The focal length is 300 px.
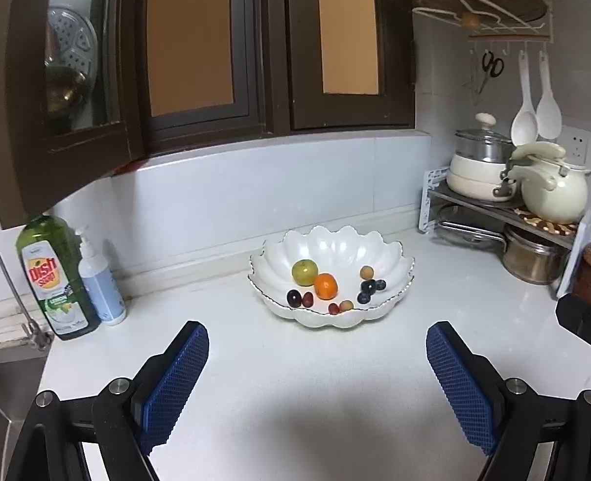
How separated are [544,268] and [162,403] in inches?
26.31

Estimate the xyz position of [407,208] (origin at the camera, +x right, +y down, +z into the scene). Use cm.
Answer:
(29.5, -8.6, 75.3)

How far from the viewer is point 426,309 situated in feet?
1.549

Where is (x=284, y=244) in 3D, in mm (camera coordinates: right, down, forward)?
(-23, 8, 609)

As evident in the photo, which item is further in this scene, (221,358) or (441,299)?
(441,299)

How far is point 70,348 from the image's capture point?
41.4cm

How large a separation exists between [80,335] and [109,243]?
0.192 meters

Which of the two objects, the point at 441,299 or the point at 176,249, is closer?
the point at 441,299

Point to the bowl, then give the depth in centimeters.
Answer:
(385, 252), 56.5 centimeters

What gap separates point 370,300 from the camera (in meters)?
0.500

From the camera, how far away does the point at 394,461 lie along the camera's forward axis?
0.247 metres

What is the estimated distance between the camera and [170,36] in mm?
527

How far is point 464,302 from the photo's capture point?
474mm

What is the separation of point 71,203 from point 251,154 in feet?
1.226

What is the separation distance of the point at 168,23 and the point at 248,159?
39.6cm

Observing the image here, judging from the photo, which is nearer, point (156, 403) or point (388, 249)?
point (156, 403)

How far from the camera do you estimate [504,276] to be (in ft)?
1.725

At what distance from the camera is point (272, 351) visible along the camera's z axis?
0.424m
